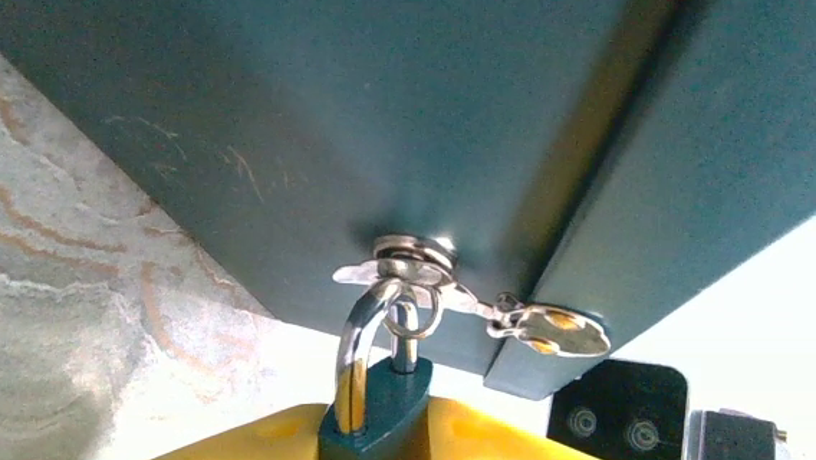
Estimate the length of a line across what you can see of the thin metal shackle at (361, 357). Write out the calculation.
Real size ~ 2.1 cm
Endpoints: (336, 417), (395, 280)
Size in pixels = sqrt((395 - 336)**2 + (417 - 280)**2) = 149 px
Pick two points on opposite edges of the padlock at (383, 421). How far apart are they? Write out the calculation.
Real size ~ 1.5 cm
Endpoints: (324, 420), (426, 423)
Size in pixels = sqrt((426 - 324)**2 + (423 - 420)**2) = 102 px
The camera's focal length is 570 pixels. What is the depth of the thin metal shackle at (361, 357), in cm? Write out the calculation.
Depth = focal length * real size / size in pixels = 570 * 2.1 / 149 = 8.0 cm
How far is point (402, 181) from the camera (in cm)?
6.7
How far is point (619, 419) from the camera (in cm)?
16.9
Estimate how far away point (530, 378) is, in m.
0.119
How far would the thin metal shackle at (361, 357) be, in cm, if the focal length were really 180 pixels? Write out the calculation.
Depth = focal length * real size / size in pixels = 180 * 2.1 / 149 = 2.5 cm
